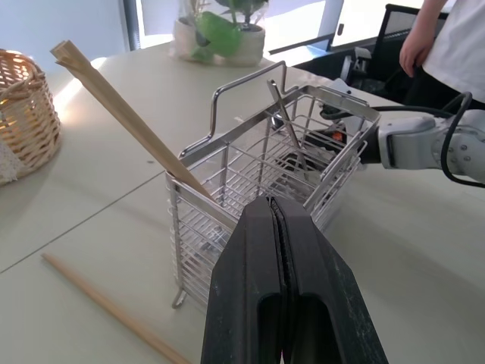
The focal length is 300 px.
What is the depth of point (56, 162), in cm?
38.8
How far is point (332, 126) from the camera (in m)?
0.322
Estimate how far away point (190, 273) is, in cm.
23.5
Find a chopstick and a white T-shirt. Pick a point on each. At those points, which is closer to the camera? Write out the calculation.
Chopstick: at (70, 57), depth ≈ 12.8 cm
White T-shirt: at (455, 62), depth ≈ 81.5 cm
Comparison: 12.8 < 81.5
Closer: chopstick
